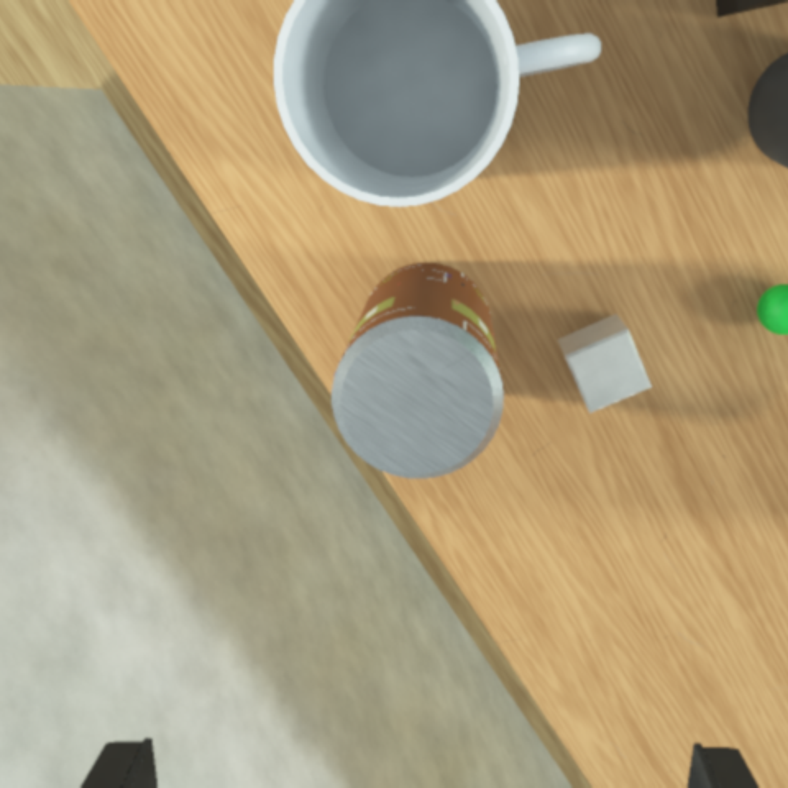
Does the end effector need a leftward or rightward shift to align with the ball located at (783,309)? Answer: right
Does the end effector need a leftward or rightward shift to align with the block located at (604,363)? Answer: right
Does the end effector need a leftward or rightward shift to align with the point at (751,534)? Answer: right
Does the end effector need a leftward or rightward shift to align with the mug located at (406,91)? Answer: left
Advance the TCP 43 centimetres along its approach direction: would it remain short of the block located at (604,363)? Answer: Nope
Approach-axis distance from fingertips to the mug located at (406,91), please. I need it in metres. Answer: 0.299
